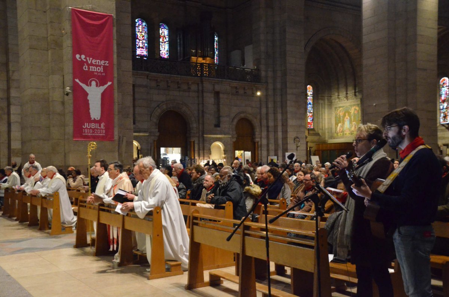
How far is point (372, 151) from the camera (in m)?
3.31
